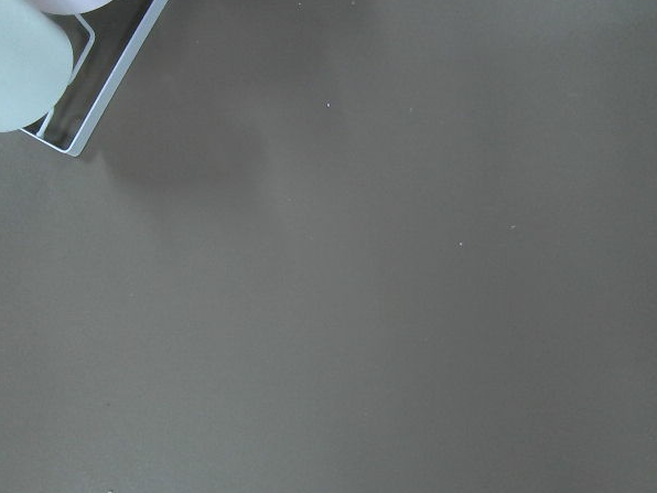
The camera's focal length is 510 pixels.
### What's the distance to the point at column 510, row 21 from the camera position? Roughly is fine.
Maybe 37 centimeters.

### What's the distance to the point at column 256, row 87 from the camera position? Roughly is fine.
Maybe 38 centimeters.

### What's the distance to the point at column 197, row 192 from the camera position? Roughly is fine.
Maybe 37 centimeters.

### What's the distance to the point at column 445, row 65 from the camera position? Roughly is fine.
Maybe 37 centimeters.

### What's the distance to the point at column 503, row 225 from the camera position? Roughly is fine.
Maybe 37 centimeters.

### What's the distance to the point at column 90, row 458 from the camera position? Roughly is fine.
Maybe 37 centimeters.

